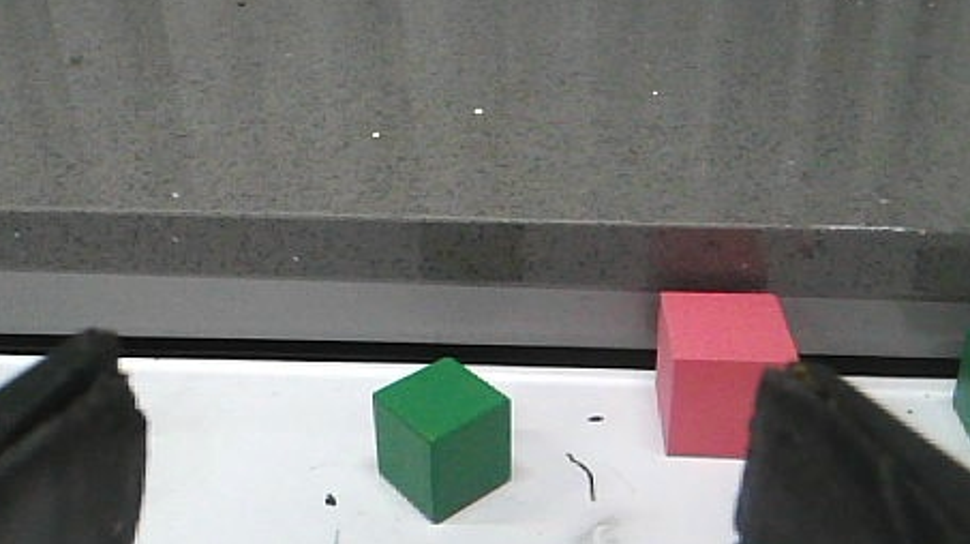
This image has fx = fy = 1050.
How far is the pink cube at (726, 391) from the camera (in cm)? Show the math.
True size ≈ 8.2 cm
Edge pixels: (726, 294), (726, 457)
Size in pixels = 457 − 294 = 163 px
Distance from the camera = focal length × true size ÷ size in pixels = 1050 × 8.2 ÷ 163 = 52.8 cm
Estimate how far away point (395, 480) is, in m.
0.509
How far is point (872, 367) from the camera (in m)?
0.591
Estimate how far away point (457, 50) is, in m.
0.814
